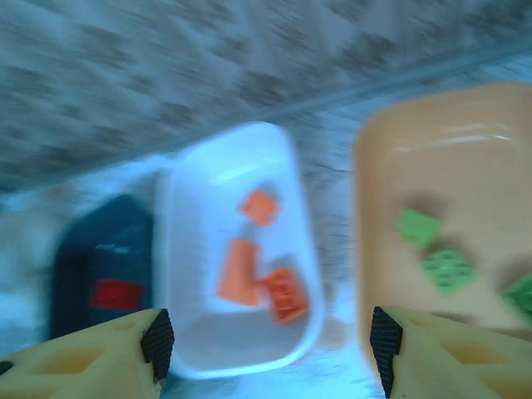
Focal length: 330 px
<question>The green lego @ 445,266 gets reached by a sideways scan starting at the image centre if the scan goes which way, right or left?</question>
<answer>right</answer>
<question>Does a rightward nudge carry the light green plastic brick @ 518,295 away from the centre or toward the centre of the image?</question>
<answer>away from the centre</answer>
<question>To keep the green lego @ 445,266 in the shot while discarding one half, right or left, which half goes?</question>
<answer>left</answer>
